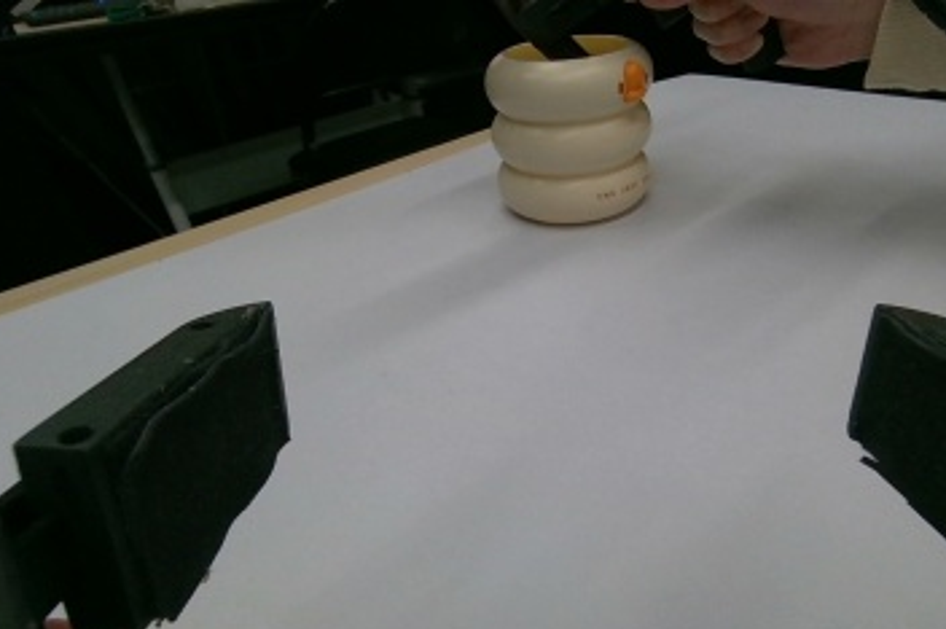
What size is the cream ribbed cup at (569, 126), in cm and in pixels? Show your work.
Actual span ~ 9.3 cm
Edge pixels: (569, 60), (569, 221)
Span in the image = 221 - 60 = 161 px
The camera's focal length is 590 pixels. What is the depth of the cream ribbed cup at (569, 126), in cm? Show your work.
Distance = focal length * actual span / span in the image = 590 * 9.3 / 161 = 34.1 cm
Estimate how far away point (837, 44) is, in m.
0.32
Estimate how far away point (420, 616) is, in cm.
17.1
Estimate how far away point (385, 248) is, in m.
0.38
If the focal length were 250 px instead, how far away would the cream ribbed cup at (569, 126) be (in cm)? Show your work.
Distance = focal length * actual span / span in the image = 250 * 9.3 / 161 = 14.4 cm
